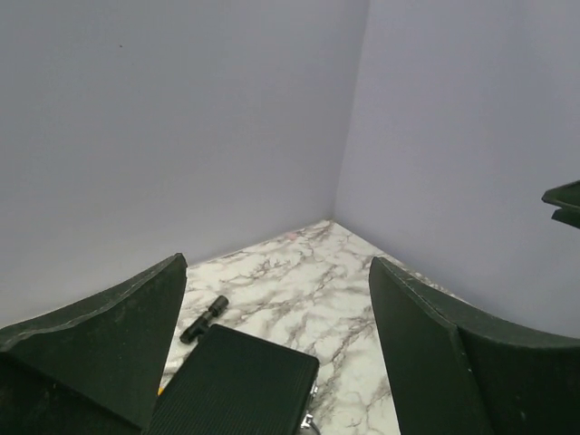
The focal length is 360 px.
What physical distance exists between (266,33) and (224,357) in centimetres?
64.2

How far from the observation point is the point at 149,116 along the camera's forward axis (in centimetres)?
66.1

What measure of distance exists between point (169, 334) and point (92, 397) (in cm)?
5.0

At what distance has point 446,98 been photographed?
817 mm

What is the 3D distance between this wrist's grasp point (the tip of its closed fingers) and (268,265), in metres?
0.776

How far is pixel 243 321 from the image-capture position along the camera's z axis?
0.739 meters

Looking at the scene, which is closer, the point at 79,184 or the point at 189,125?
the point at 79,184

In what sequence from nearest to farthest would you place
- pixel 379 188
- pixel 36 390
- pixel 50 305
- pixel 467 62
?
pixel 36 390, pixel 50 305, pixel 467 62, pixel 379 188

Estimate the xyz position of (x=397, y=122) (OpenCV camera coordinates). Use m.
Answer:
(0.275, -0.260, 0.929)

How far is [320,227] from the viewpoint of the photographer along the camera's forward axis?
1.126m

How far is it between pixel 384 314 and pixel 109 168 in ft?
2.177

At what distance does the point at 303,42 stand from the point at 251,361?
687 mm

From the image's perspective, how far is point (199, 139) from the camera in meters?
0.752

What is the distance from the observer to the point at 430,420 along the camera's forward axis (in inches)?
3.36

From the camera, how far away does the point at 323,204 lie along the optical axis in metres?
1.143

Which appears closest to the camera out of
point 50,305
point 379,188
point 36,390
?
point 36,390

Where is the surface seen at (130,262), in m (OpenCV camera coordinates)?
(-0.357, 0.089, 0.777)

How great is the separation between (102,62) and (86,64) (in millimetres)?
25

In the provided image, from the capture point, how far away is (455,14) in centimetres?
75.4

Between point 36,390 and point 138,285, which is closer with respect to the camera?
point 36,390

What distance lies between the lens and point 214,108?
0.740 m

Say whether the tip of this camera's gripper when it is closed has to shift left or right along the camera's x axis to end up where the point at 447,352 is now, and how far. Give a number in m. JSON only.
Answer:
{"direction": "right", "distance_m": 0.039}

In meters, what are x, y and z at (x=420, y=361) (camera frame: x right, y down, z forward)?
(0.033, 0.036, 0.091)

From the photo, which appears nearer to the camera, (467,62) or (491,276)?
(467,62)

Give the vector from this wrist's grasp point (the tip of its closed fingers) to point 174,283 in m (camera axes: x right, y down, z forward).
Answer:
(-0.039, 0.005, -0.014)

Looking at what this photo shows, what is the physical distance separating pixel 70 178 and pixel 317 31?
617mm

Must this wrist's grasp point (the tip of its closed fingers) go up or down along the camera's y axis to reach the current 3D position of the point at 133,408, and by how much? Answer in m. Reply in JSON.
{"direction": "down", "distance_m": 0.035}
